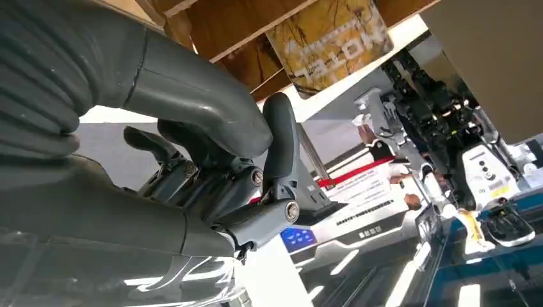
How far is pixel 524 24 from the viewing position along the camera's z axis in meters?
0.248

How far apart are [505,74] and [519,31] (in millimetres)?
40

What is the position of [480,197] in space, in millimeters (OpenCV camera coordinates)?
(1309, 260, 1722)

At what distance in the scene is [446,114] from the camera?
1.940 m

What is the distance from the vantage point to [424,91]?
199.3cm

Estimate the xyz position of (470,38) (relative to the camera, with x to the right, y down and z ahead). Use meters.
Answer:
(0.200, -0.119, 0.277)

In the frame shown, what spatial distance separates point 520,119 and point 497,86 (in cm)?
3.7

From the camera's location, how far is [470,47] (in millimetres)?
276

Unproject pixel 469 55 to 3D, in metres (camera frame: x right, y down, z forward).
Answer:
(0.198, -0.101, 0.275)

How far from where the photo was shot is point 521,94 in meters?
0.241

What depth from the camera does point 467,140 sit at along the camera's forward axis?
72.94 inches

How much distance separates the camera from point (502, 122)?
247 millimetres

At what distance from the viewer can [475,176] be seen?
1.735 meters

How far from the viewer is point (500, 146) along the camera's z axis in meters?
1.832

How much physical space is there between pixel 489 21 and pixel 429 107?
1931 millimetres
